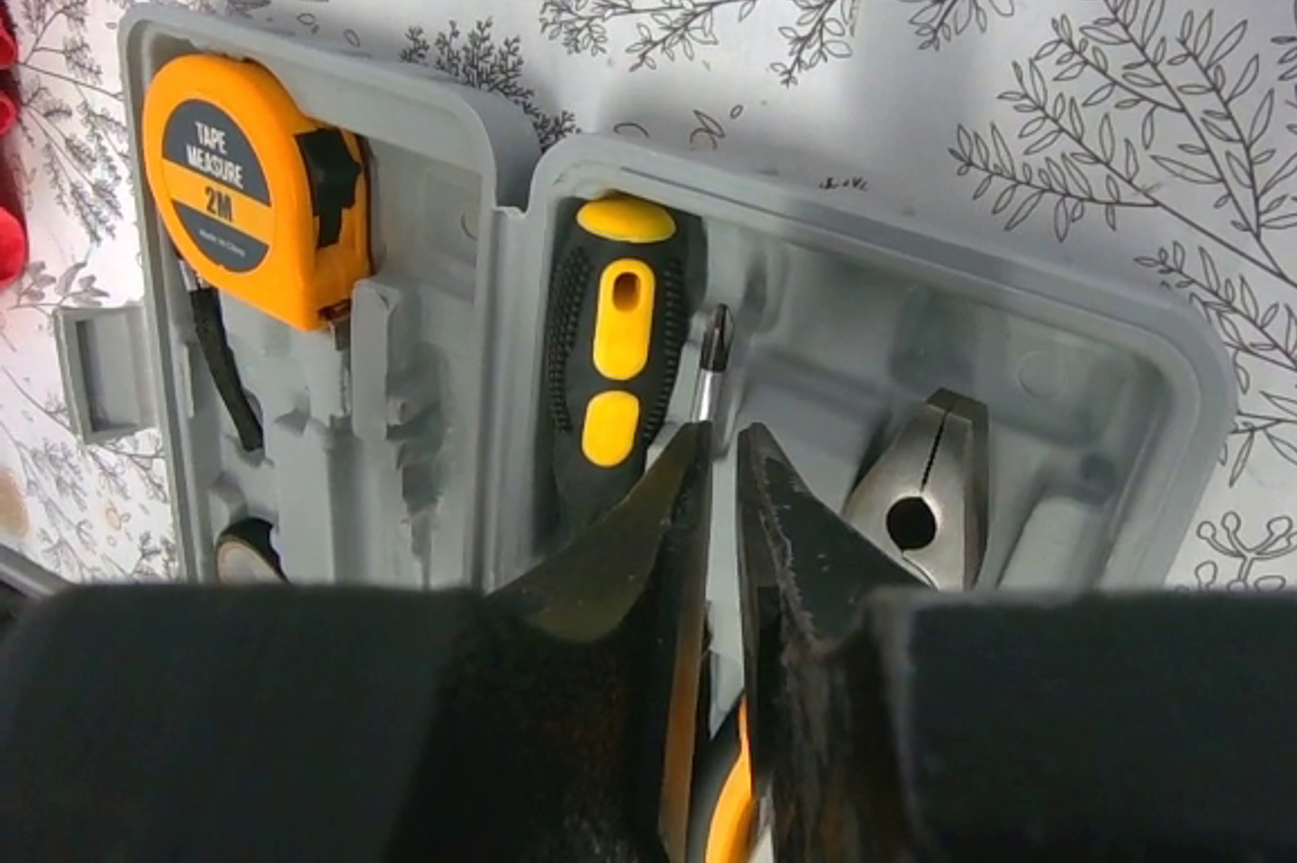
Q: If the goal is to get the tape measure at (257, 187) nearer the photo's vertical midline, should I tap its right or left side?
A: Left
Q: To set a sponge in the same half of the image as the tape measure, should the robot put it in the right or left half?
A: Left
